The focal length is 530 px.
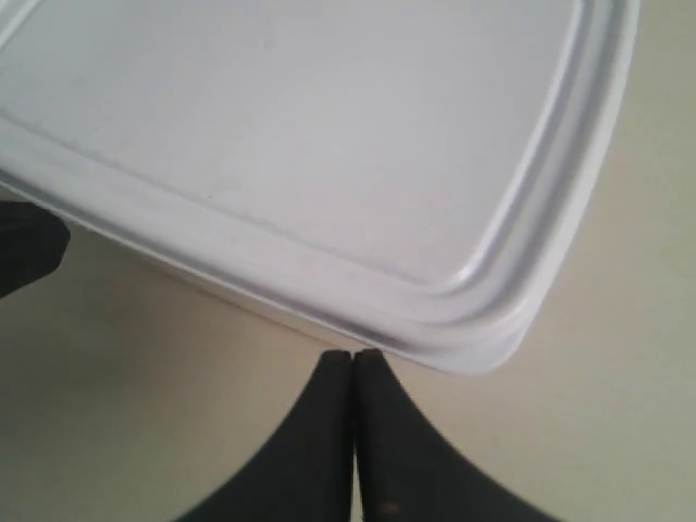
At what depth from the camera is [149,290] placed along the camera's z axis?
0.209 m

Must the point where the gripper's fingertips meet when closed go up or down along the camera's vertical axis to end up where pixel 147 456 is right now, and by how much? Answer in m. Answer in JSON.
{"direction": "down", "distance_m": 0.039}

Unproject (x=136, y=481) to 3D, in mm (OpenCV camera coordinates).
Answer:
(-69, 80, 178)

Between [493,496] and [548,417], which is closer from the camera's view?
[493,496]

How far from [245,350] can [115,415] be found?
1.94 inches

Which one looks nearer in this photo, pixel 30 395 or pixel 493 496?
pixel 493 496

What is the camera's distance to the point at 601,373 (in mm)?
177

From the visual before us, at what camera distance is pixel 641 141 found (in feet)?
0.704

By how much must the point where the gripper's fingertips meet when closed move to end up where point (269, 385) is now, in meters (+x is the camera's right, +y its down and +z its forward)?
(-0.029, 0.017, 0.067)

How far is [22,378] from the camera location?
7.85 inches

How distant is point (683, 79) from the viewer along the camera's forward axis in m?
0.226

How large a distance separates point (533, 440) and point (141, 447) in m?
0.129

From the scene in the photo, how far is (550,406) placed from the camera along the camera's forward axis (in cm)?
17.5

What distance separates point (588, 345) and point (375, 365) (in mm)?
107

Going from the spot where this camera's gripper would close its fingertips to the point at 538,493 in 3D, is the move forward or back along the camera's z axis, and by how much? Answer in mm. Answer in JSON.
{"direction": "forward", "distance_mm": 44}

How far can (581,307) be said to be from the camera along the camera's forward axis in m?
0.188

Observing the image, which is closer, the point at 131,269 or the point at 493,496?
the point at 493,496

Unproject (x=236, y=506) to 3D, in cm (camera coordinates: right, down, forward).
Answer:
(-1.3, 3.1, 6.3)

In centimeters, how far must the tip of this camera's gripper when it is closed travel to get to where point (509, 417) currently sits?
7.8

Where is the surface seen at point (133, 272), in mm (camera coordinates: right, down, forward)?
(-84, 13, 213)

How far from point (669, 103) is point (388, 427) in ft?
0.671

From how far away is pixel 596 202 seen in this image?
0.672 feet

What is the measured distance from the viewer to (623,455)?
0.166m

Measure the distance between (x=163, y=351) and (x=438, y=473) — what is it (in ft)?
0.491
